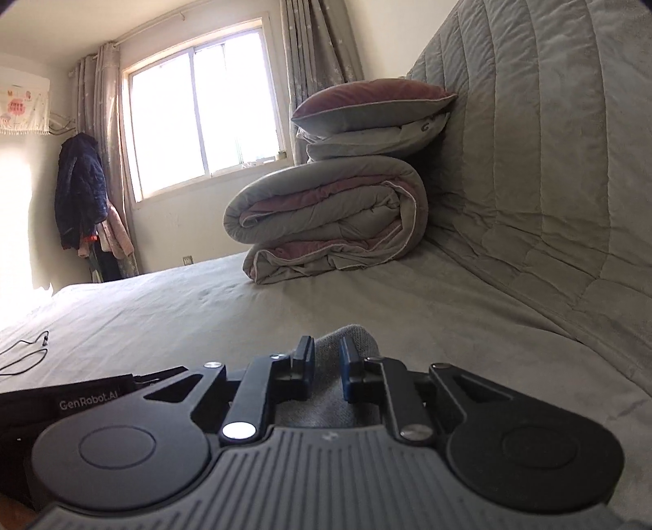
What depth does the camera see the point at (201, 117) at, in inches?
approximately 86.4 inches
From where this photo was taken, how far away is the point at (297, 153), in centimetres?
approximately 203.5 centimetres
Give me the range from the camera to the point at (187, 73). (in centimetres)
approximately 207.4 centimetres
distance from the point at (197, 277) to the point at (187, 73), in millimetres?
approximately 2225 millimetres
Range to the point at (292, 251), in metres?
approximately 0.766 metres
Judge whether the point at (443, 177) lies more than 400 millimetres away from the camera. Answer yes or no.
yes
